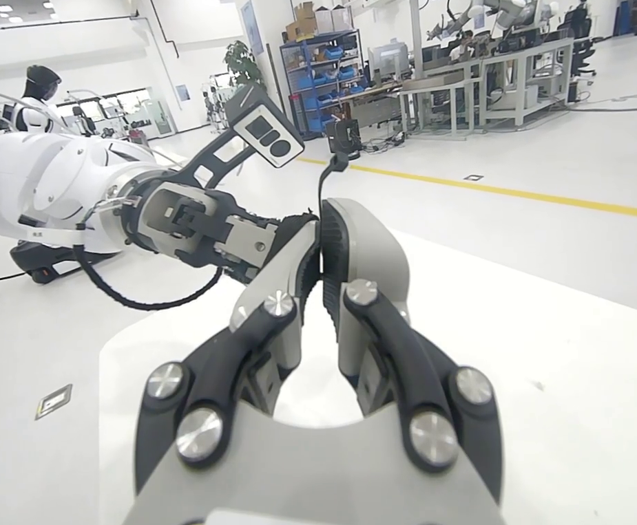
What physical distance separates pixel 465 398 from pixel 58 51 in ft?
26.276

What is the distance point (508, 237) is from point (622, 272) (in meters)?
0.479

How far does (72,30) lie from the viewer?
16.852 feet

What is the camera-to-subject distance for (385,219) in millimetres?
2203

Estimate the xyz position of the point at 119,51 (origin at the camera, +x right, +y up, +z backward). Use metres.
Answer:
(-3.990, 4.243, -5.578)

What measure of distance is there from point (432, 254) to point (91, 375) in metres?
1.726

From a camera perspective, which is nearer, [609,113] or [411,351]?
[411,351]

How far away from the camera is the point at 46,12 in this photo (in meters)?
4.971

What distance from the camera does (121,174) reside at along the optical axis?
0.787 ft

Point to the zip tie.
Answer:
[339,162]

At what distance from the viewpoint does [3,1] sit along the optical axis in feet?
15.229

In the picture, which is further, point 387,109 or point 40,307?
point 387,109

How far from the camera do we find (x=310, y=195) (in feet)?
9.583

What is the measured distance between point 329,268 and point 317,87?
201.42 inches

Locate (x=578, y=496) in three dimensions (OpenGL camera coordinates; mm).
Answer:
(206, -181, -272)

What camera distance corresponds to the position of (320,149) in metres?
4.338

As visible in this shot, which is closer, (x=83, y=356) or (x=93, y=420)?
(x=93, y=420)

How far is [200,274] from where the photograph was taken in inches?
85.24
